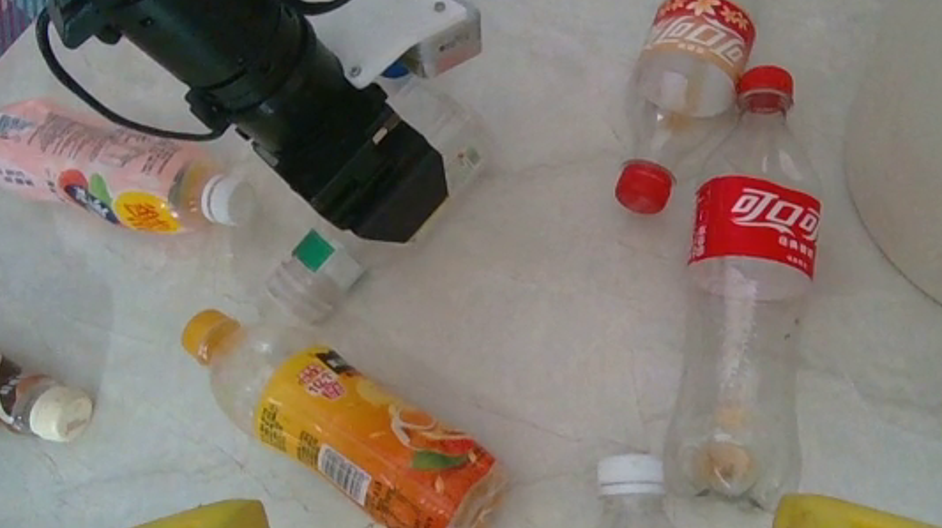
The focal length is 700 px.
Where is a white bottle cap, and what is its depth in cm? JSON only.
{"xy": [624, 474], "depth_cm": 32.6}
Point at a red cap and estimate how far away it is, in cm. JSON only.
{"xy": [644, 189], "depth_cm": 38.6}
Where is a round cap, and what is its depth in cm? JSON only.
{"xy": [62, 410], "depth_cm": 41.8}
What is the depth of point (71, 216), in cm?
51.0
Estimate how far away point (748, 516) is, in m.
0.351
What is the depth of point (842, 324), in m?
0.378
